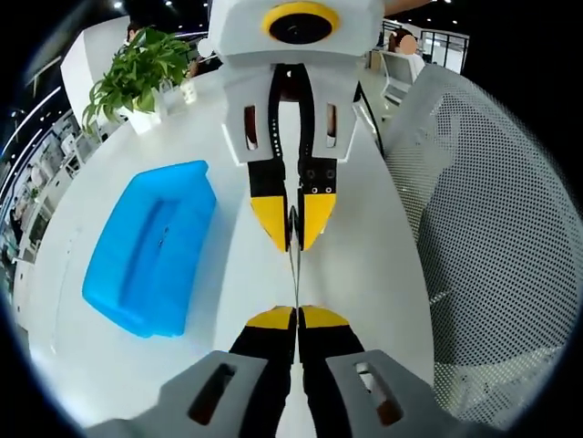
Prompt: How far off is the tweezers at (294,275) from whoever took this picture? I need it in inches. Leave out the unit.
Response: 6.0

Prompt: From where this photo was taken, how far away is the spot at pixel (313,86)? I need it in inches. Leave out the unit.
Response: 3.6

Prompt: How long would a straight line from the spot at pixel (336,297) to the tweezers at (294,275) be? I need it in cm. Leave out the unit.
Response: 3.8

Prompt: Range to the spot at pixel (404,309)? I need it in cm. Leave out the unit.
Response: 12.6

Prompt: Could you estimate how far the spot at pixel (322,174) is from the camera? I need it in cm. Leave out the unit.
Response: 11.4

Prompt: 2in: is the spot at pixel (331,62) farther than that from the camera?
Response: yes

